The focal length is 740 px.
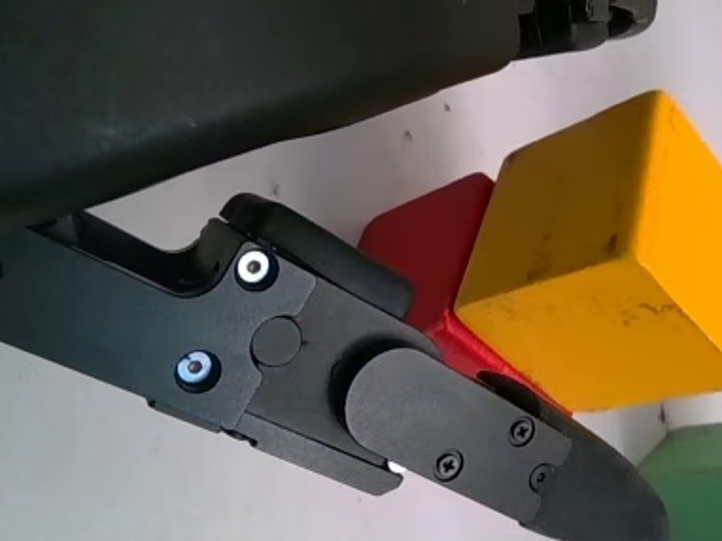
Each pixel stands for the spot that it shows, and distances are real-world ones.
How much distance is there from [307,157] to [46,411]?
8.3cm

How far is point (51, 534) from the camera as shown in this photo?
0.145 metres

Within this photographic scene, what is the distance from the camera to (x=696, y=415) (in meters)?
0.307

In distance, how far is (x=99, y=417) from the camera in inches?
5.96

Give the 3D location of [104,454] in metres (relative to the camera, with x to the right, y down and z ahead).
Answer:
(-0.048, 0.035, 0.152)

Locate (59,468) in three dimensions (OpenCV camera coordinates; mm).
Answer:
(-54, 36, 146)

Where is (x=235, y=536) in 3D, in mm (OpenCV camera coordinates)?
(-27, 57, 169)

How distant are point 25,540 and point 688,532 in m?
0.212

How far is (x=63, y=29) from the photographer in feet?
0.168

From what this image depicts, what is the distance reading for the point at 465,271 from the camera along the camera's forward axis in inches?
5.77

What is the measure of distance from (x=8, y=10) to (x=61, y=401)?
11.1 cm

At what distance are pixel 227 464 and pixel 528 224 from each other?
84 millimetres

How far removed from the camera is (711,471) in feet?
0.795

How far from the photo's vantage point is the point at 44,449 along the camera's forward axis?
144 mm

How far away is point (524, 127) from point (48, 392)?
0.176 m

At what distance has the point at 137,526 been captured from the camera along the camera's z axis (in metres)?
0.155

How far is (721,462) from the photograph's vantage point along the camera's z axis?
0.808 feet
